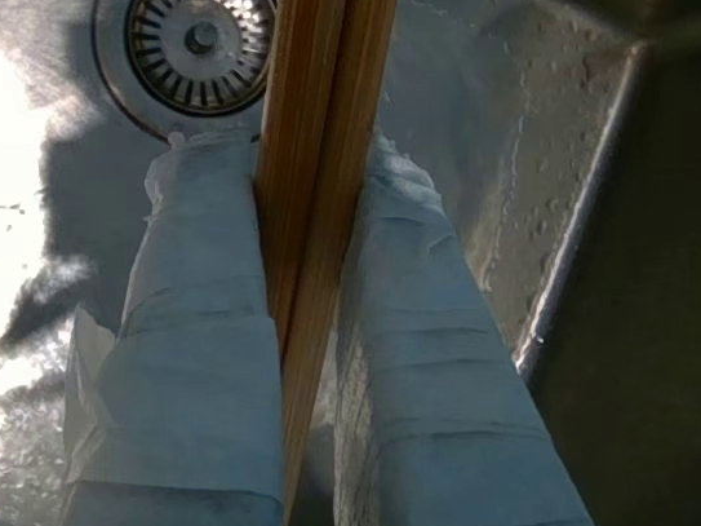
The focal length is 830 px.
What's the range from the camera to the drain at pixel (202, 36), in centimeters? 42.5cm
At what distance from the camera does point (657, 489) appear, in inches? 15.9in
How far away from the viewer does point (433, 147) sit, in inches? 18.7in
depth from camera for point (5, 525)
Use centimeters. 39.5cm
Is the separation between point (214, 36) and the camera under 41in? Yes
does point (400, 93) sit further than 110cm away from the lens No
